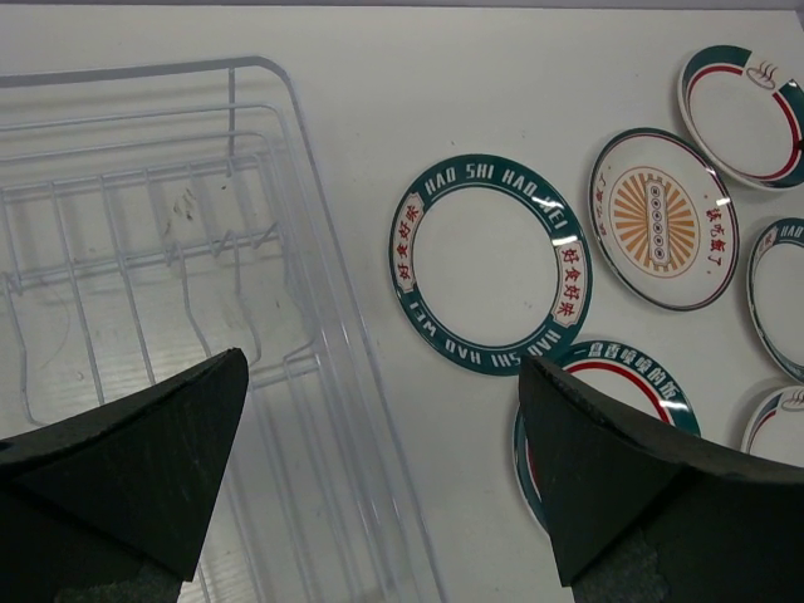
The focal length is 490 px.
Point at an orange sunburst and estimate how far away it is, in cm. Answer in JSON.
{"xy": [651, 212], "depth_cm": 52.5}
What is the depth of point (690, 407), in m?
0.47
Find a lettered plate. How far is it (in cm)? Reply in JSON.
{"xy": [776, 254], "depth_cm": 57.6}
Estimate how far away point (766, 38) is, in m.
0.66
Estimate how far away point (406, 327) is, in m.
0.42
